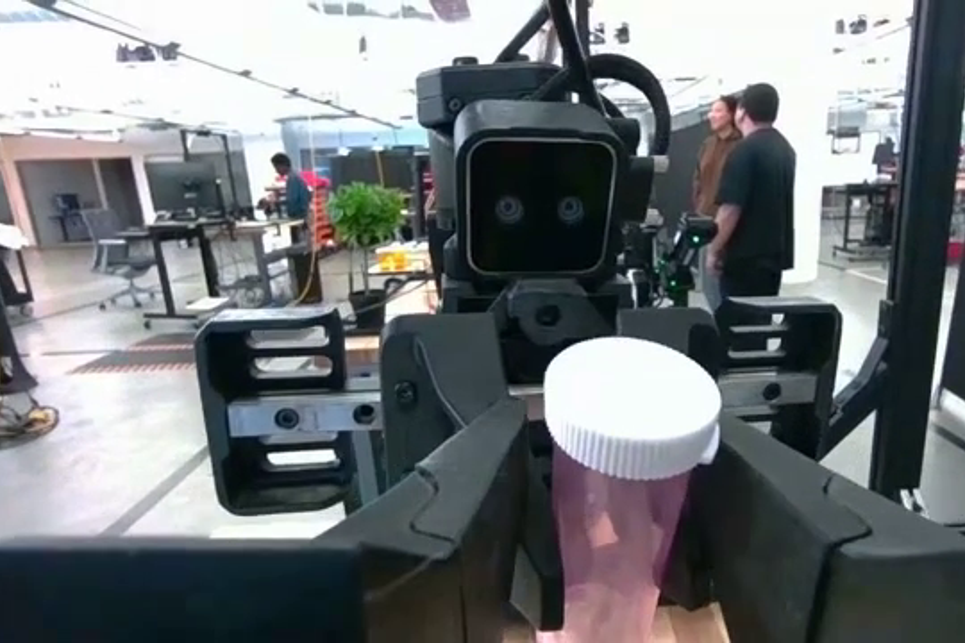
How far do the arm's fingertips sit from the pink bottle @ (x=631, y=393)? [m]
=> Approximately 0.028m.
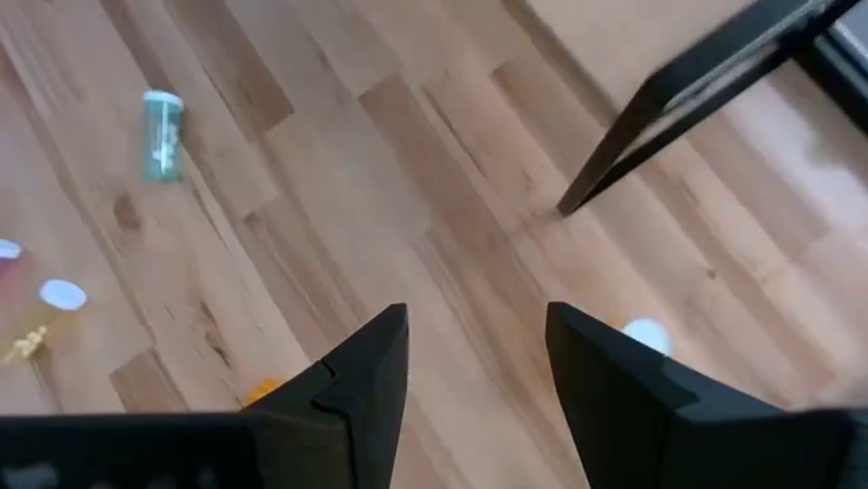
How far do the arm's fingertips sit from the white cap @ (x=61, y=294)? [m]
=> Approximately 0.359m.
